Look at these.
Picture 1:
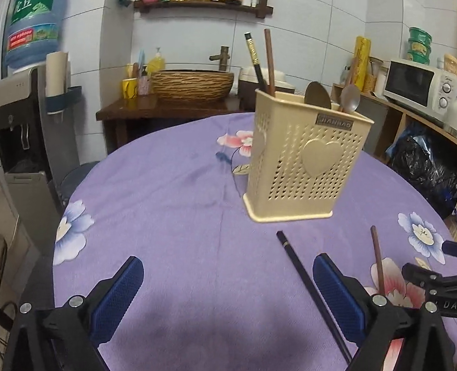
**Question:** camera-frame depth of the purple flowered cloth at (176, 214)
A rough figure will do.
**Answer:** Its depth is about 262 mm.

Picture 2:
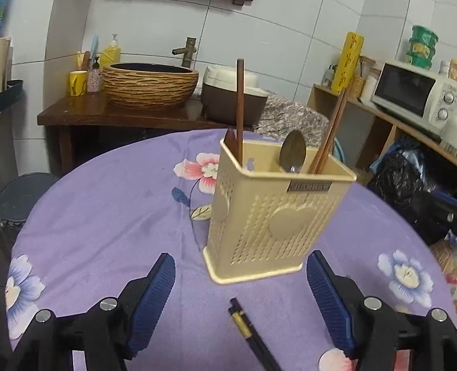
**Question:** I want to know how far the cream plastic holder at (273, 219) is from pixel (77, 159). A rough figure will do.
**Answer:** Around 880 mm.

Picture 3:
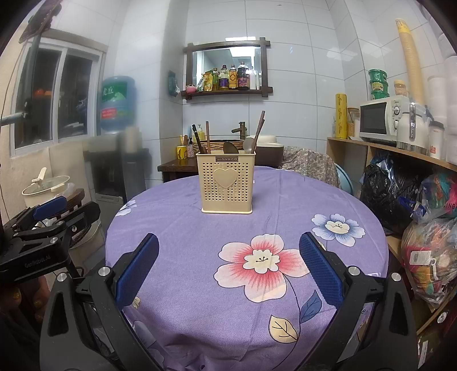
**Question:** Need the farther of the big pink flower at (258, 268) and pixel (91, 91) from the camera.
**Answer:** Pixel (91, 91) is further.

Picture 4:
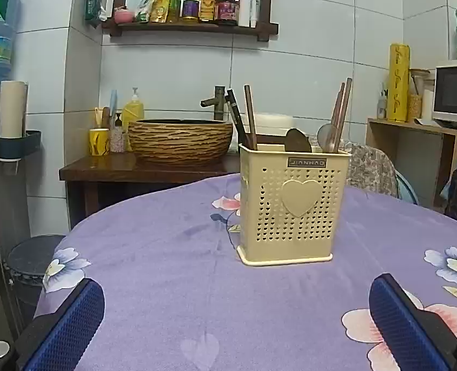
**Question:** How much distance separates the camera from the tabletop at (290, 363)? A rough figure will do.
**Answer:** Roughly 254 mm.

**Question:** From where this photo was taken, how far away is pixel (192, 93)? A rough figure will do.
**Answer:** The depth is 1420 mm.

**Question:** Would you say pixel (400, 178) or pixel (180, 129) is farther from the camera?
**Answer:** That's pixel (400, 178).

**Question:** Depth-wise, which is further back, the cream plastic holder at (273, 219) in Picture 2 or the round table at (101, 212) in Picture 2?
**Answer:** The round table.

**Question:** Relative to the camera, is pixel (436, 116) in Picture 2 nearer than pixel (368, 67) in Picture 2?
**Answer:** yes

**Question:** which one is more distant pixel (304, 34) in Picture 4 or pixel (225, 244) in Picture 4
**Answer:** I think pixel (304, 34) in Picture 4.

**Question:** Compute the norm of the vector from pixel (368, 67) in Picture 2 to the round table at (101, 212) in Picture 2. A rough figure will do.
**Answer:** Just about 1316 mm.

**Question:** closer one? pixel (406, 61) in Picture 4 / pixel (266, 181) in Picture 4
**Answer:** Going with pixel (266, 181) in Picture 4.

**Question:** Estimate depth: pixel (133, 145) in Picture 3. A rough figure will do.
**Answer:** 957 mm.

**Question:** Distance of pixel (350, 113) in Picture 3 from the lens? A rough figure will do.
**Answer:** Around 1029 mm.

